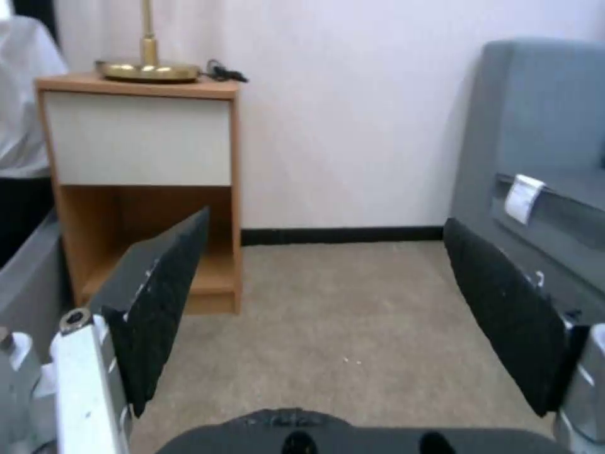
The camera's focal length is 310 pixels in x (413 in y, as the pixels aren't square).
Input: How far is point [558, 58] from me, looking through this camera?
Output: 95.6 cm
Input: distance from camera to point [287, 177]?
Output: 108.5 cm
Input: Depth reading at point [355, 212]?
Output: 116.3 cm
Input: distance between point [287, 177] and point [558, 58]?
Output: 90.3 cm
